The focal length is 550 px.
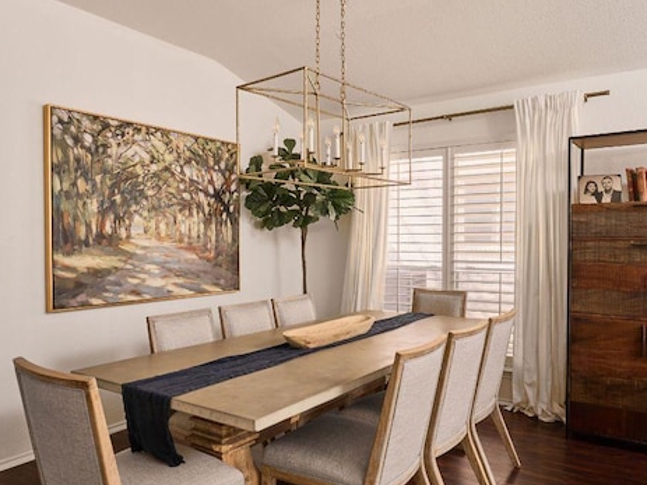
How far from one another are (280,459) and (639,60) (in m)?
3.54

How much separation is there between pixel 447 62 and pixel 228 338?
259cm

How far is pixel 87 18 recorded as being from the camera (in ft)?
11.3

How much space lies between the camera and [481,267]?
4.61m

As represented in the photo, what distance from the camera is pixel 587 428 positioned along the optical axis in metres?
3.67

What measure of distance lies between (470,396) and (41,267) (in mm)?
2513

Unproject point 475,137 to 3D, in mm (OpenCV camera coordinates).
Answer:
(1258, -868, 4671)

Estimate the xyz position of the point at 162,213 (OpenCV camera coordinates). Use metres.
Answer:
(-1.15, -0.21, 3.92)

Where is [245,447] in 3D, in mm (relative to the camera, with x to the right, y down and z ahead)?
(-327, 855, 2275)

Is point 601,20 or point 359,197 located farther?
point 359,197

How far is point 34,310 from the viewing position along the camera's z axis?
10.4ft

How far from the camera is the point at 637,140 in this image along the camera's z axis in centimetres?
389

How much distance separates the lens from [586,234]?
12.2 feet

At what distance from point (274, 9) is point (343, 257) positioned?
261 cm

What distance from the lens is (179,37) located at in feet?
12.8

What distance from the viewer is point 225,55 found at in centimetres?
426

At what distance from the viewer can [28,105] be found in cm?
316

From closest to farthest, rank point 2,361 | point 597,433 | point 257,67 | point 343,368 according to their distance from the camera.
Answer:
point 343,368 < point 2,361 < point 597,433 < point 257,67

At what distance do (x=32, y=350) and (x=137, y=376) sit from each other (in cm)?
134

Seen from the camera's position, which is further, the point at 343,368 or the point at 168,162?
the point at 168,162

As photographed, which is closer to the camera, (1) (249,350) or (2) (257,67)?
(1) (249,350)

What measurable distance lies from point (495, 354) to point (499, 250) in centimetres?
176

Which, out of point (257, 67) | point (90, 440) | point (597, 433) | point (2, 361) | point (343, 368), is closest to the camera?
point (90, 440)
